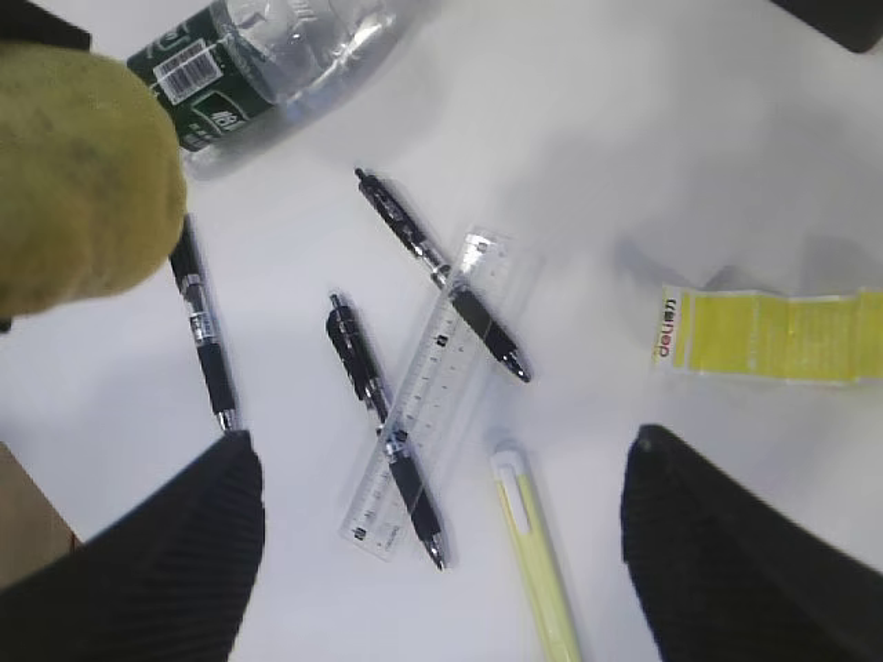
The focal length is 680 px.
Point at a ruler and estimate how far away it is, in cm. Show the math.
Location: (449, 352)
Edges: (403, 380), (459, 404)
Apparent size = √((459 − 403)² + (404 − 380)²) = 61 px
Physical size ≈ 3.1 cm
Depth = focal length × physical size ÷ apparent size = 680 × 3.1 ÷ 61 = 34.6 cm
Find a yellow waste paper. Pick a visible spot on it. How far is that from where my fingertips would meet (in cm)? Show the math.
Where the fingertips would meet: at (437, 446), depth ≈ 12.1 cm
Yellow waste paper: at (755, 334), depth ≈ 28.8 cm
Ahead = object depth − fingertip depth = 28.8 − 12.1 = 16.7 cm
Right of the fingertips ≈ 13.3 cm
Down from the fingertips ≈ -1.3 cm
Straight-line distance = √(ahead² + right² + down²) = √(16.7² + 13.3² + (-1.3)²) = 21.4 cm
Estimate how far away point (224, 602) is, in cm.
10.1
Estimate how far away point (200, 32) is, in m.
0.353
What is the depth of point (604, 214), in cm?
33.0
